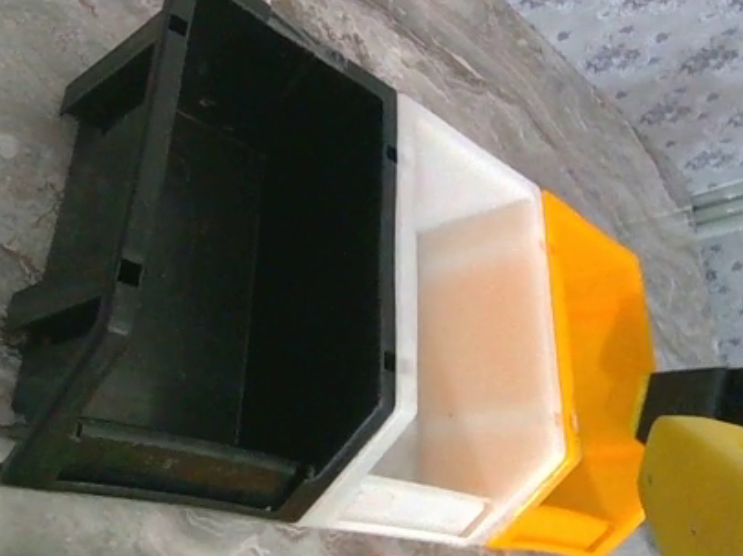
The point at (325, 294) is 1.9 inches above the table.
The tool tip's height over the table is 7.0 inches.
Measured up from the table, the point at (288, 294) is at 1.0 inches.
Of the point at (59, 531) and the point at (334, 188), the point at (59, 531) is lower.
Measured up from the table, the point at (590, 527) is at 1.6 inches.
